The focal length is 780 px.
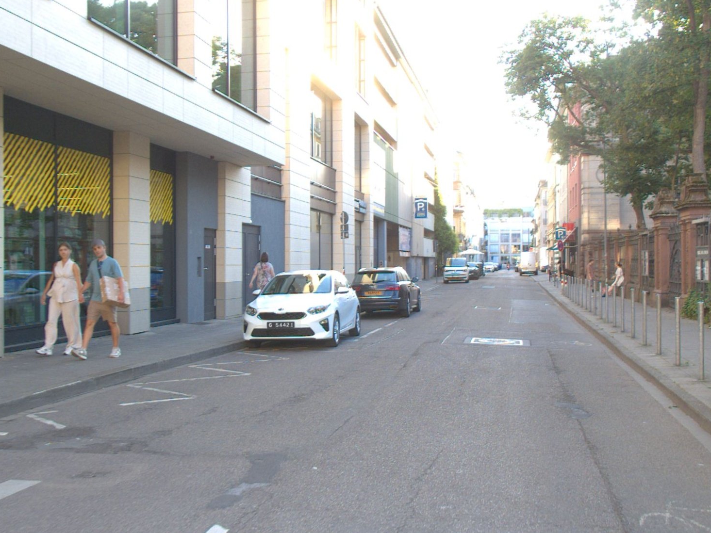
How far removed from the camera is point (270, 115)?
1973cm

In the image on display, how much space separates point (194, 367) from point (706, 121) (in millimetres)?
20108

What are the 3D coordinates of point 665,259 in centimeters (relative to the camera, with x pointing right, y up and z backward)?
(959, 22, -2474)

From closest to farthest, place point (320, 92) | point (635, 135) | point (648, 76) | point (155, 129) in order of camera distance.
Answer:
point (155, 129) < point (648, 76) < point (635, 135) < point (320, 92)

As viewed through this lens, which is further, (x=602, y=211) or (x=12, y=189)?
(x=602, y=211)

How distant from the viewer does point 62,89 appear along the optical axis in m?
11.6

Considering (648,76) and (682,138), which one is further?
(682,138)

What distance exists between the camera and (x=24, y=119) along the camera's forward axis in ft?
40.9

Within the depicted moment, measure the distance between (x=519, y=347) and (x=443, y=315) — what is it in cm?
836

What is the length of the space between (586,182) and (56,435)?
4771 cm

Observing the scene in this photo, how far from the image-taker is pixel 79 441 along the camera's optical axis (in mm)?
6900

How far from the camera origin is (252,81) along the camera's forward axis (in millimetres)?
19865

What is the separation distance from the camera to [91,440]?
691 centimetres

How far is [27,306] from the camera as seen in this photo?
16.9 metres

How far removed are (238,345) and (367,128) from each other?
27196 mm

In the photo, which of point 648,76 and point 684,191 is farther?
point 648,76

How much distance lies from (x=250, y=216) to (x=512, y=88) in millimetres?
17507

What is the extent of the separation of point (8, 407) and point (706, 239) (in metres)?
16.3

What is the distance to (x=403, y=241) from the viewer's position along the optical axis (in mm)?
55304

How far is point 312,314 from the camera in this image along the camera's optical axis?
1440 centimetres

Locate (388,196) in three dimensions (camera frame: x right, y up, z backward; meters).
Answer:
(2.02, 4.10, -48.29)

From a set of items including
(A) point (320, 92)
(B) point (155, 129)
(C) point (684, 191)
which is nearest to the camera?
(B) point (155, 129)

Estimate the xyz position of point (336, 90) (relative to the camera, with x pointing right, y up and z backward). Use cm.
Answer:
(-82, 699, -3256)
